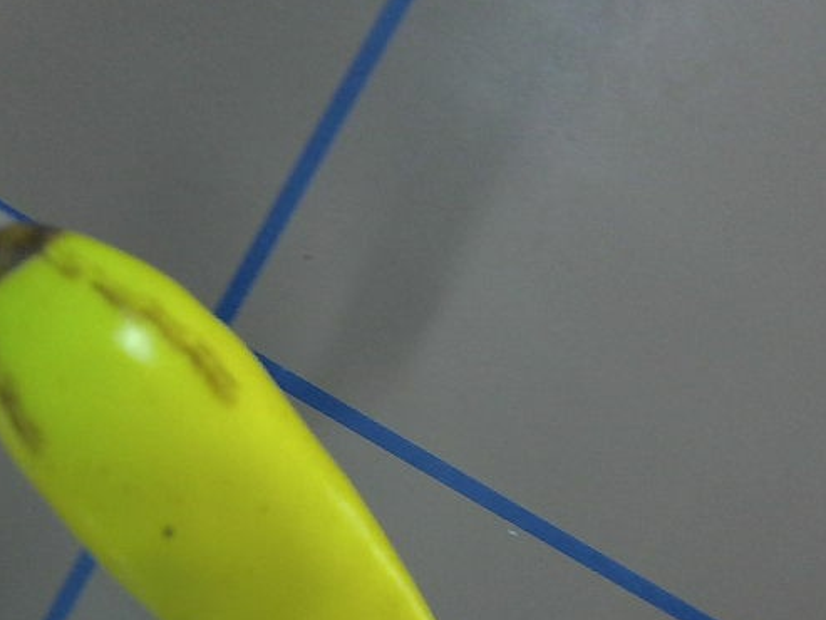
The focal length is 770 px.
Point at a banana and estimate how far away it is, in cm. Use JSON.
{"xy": [250, 547], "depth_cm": 11.4}
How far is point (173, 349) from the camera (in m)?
0.113
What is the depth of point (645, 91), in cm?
36.3
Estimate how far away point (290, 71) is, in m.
0.359
